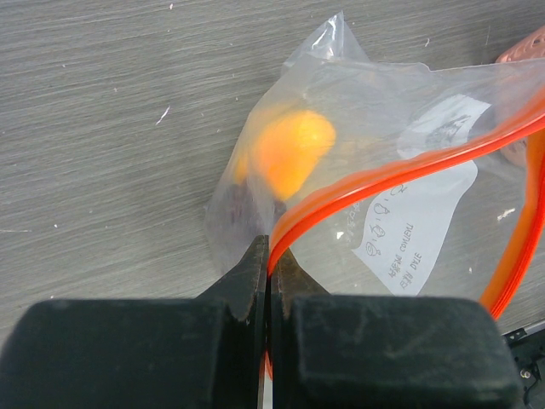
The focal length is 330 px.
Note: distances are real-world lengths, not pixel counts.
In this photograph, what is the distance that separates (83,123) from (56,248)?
133 mm

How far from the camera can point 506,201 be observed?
439 millimetres

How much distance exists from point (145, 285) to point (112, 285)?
0.107 feet

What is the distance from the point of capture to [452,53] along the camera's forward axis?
1.415 feet

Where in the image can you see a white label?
(417, 221)

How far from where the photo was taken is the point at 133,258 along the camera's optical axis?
1.157 ft

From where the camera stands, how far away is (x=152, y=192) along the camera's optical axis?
1.175 feet

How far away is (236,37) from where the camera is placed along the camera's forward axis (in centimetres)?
38.0

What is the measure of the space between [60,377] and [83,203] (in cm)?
36.2

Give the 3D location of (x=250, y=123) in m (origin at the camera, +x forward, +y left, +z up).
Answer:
(0.372, 0.024, 0.092)

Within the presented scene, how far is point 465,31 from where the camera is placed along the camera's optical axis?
0.436m

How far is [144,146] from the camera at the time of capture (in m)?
0.358

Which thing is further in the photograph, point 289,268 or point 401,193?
point 401,193

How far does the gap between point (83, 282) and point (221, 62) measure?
281 mm

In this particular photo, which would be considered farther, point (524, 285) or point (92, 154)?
point (524, 285)

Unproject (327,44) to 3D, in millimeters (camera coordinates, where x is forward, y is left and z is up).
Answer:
(397, -66, 193)

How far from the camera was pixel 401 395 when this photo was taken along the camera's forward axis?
0.095ft

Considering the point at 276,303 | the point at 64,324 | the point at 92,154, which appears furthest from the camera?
the point at 92,154
